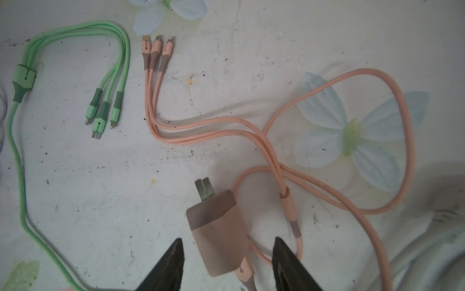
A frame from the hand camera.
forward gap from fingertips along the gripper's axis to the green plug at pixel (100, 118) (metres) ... 0.110
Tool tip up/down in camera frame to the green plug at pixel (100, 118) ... up
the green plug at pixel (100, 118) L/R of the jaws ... left
